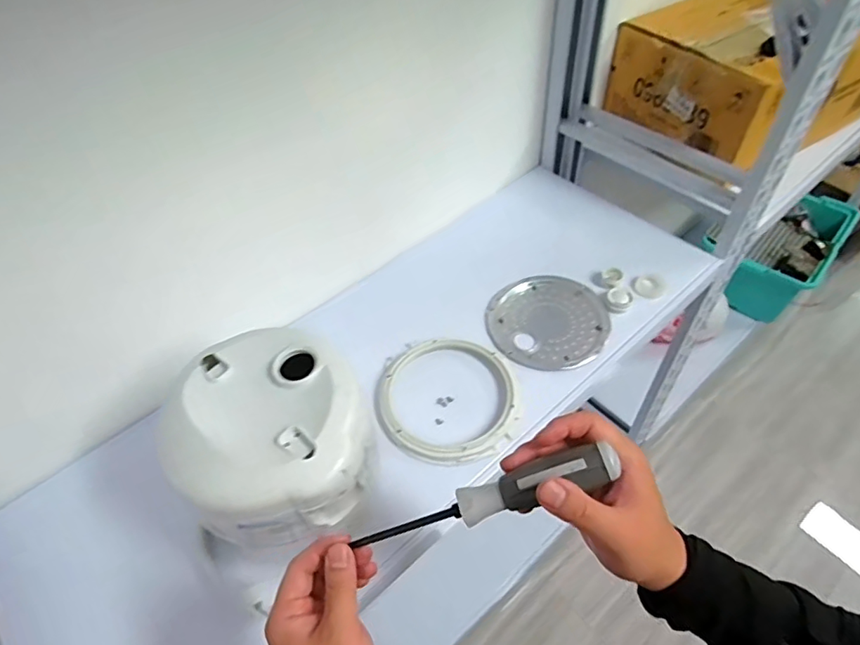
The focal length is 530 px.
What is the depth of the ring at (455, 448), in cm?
74.0
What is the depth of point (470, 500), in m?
0.364
